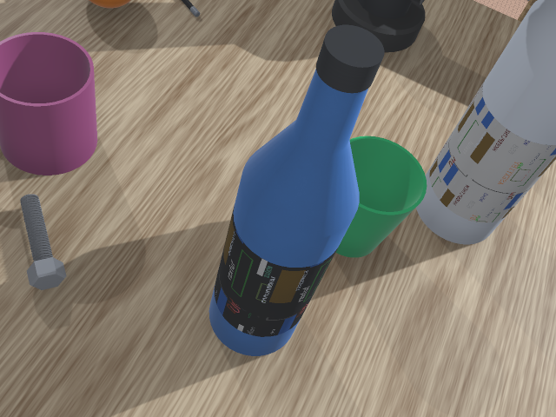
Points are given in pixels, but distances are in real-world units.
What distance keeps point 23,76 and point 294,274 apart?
34.6 cm

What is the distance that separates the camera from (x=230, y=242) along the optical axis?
43.3cm

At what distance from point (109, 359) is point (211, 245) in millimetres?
136

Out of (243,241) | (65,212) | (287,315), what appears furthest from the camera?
(65,212)

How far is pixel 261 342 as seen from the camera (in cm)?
50.4

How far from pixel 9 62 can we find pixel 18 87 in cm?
3.4

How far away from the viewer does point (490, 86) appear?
1.707 ft

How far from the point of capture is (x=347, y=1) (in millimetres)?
771

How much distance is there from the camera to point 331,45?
0.303 meters

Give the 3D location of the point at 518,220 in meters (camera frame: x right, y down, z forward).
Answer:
(0.254, 0.012, 0.670)

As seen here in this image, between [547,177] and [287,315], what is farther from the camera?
[547,177]

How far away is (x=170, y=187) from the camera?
60.7 centimetres

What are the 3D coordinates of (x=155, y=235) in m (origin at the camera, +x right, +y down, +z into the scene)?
(-0.111, 0.025, 0.573)

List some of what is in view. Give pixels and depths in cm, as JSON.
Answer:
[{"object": "bolt", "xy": [40, 247], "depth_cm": 52.4}, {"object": "bottle", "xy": [294, 203], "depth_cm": 36.5}]

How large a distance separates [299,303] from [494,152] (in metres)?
0.217

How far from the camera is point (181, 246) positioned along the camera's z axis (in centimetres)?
57.2

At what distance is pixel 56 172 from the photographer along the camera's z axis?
587 mm

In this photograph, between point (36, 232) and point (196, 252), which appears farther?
point (196, 252)
